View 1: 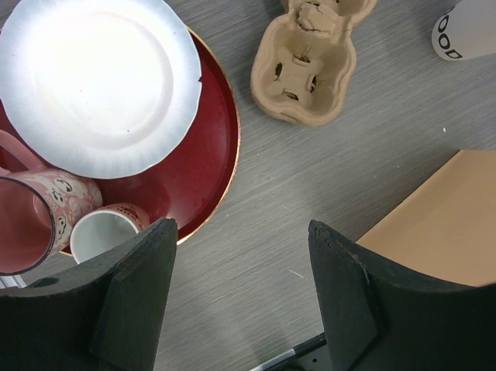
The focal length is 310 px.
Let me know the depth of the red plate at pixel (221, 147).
37.3 centimetres

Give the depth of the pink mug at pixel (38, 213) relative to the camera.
33.4 centimetres

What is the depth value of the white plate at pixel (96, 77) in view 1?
33.9 centimetres

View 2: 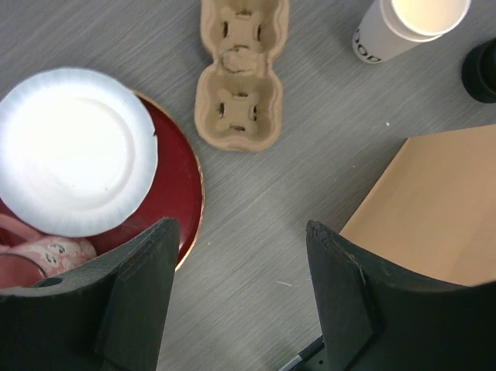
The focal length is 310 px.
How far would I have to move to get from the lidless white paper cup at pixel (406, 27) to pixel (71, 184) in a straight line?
43.9 centimetres

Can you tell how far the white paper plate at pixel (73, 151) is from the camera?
39.6 centimetres

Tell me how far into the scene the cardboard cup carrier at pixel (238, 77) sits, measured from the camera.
37.3 centimetres

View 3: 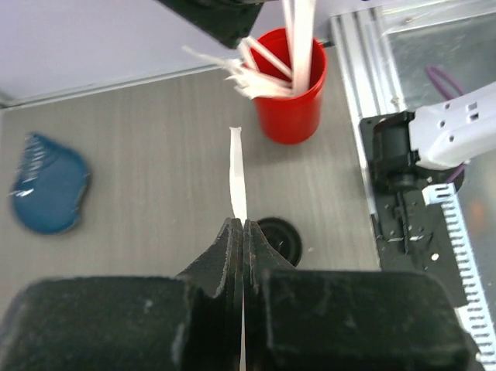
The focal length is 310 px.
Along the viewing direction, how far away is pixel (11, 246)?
56.7 centimetres

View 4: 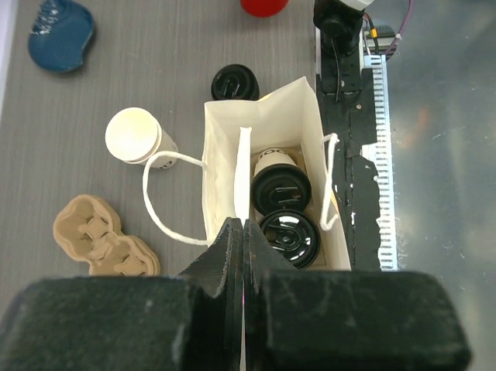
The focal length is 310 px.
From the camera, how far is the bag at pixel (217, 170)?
35.7 centimetres

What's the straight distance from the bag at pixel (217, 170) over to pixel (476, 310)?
46.8 centimetres

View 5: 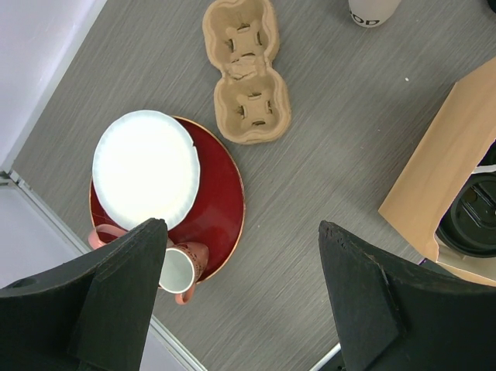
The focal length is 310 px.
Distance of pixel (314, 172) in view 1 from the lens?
39.9 centimetres

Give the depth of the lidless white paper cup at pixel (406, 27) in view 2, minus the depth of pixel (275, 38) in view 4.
-29.7 centimetres

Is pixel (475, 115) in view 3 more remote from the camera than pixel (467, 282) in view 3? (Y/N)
N

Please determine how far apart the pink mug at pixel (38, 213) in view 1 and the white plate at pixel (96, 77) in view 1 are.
16.4 centimetres

